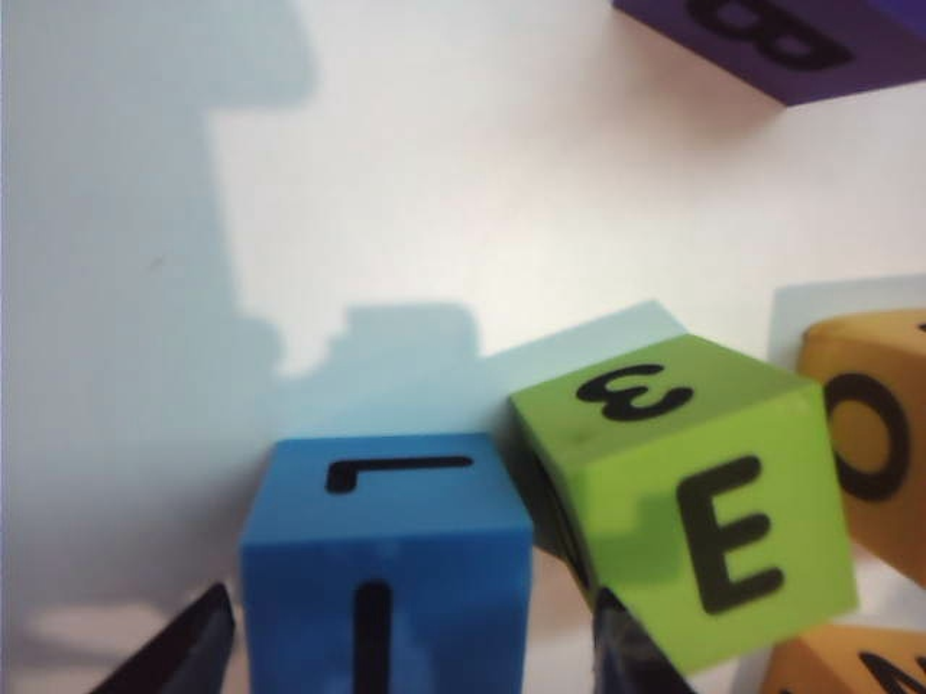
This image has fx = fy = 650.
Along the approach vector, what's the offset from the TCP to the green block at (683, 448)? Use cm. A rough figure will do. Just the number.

3

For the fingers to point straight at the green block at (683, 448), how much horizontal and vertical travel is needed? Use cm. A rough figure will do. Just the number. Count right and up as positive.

(+5, +1)

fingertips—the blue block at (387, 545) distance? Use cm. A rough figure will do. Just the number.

2

